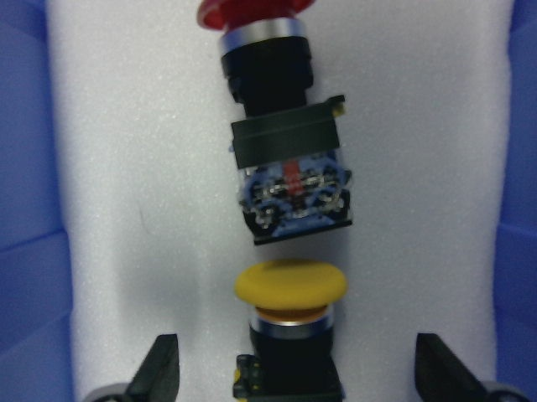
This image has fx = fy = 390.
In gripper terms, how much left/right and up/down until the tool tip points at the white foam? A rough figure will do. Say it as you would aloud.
Left six centimetres; up four centimetres

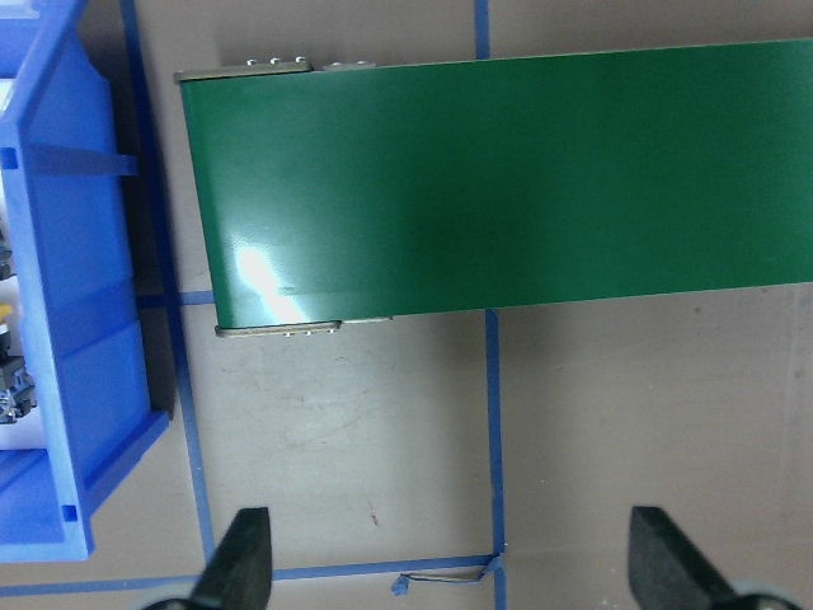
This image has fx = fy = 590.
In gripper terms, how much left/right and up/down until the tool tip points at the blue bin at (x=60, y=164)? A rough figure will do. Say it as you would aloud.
Left twenty centimetres; up twelve centimetres

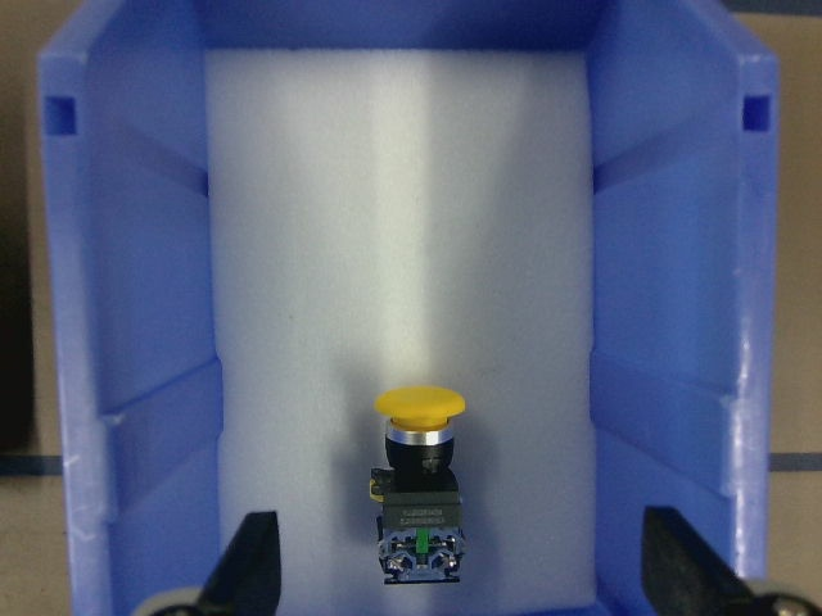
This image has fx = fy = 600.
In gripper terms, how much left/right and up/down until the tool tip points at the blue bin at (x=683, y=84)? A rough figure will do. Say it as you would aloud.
Right eight centimetres; up thirteen centimetres

